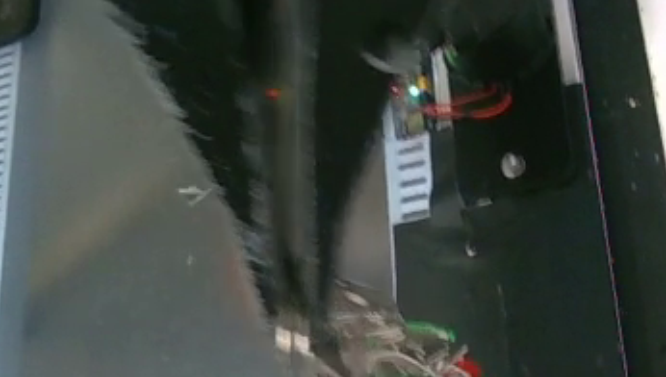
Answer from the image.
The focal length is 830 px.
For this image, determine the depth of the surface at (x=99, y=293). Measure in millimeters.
Depth: 613 mm.
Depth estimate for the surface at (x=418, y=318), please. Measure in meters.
It's 0.497 m away.
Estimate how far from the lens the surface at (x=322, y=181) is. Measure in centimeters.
Somewhere near 14.3 cm.
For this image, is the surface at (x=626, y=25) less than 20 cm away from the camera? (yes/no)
No
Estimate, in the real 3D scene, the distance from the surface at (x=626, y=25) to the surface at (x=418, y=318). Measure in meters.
Approximately 0.216 m.
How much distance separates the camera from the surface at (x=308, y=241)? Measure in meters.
Roughly 0.153 m.
